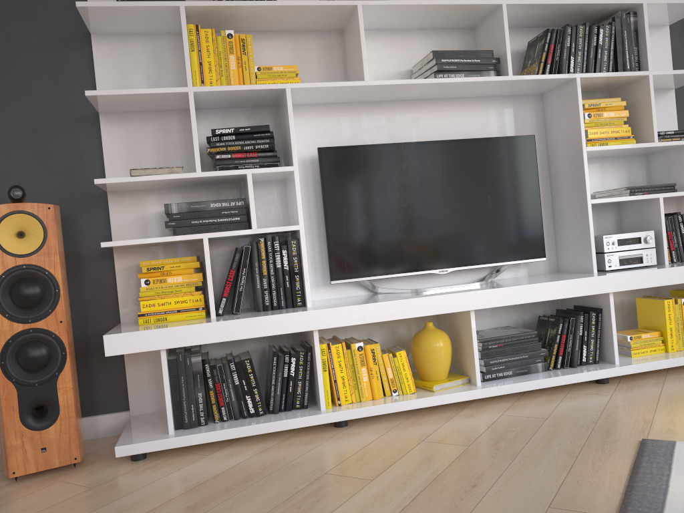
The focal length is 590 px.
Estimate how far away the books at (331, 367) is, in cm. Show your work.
Opposite edges: (324, 338), (337, 406)
Real size ≈ 30.2 cm
Size in the image = √((337 - 324)² + (406 - 338)²) = 69 px
Depth = focal length · real size / size in the image = 590 · 30.2 / 69 = 258.2 cm
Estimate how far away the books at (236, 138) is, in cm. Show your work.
Opposite edges: (207, 141), (273, 136)
Real size ≈ 29.7 cm
Size in the image = √((273 - 207)² + (141 - 136)²) = 66 px
Depth = focal length · real size / size in the image = 590 · 29.7 / 66 = 265.5 cm
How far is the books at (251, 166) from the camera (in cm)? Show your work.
Opposite edges: (214, 168), (280, 164)
Real size ≈ 28.7 cm
Size in the image = √((280 - 214)² + (168 - 164)²) = 66 px
Depth = focal length · real size / size in the image = 590 · 28.7 / 66 = 256.6 cm
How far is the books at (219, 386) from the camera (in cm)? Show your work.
Opposite edges: (213, 358), (226, 421)
Real size ≈ 27.0 cm
Size in the image = √((226 - 213)² + (421 - 358)²) = 64 px
Depth = focal length · real size / size in the image = 590 · 27.0 / 64 = 248.9 cm
